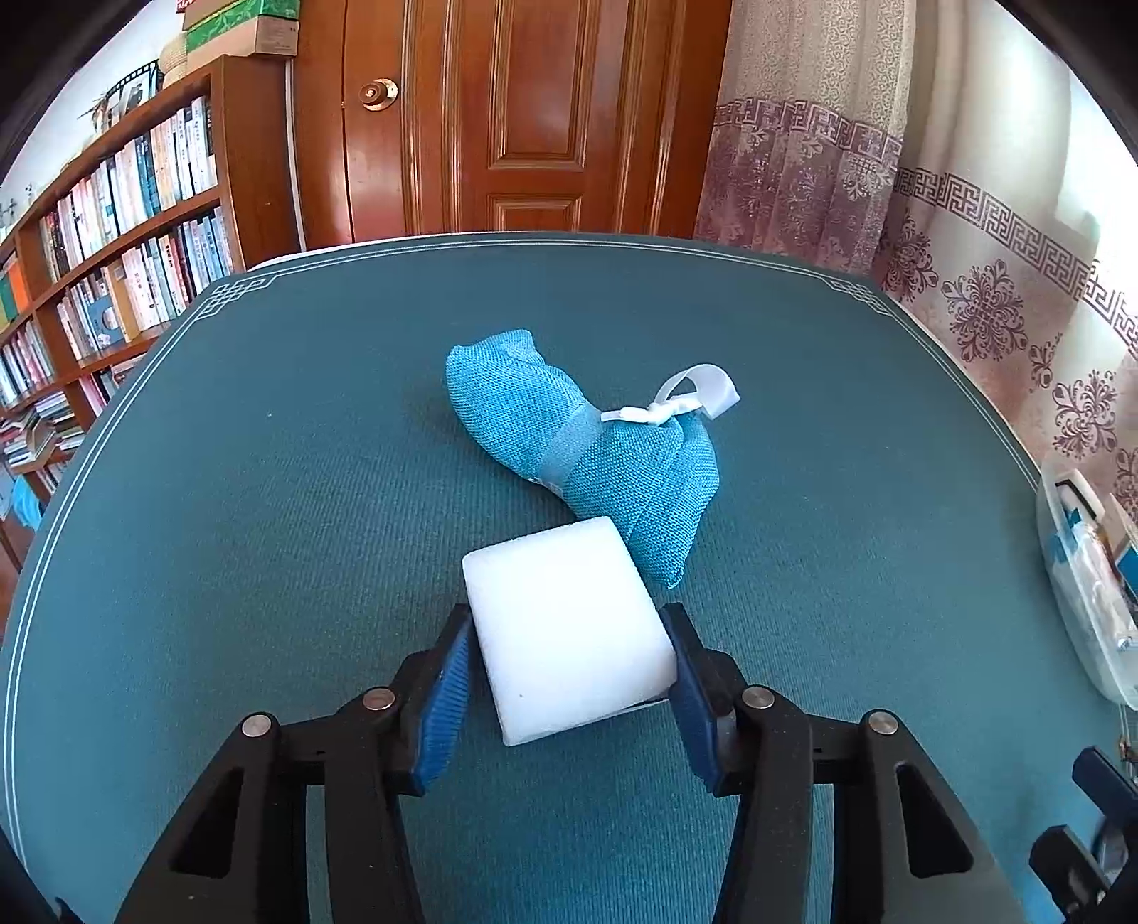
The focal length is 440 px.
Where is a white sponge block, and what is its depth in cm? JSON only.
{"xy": [575, 643], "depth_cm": 9.9}
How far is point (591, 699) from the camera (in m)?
0.092
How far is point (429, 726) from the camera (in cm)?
7.2
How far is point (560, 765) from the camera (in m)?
0.107
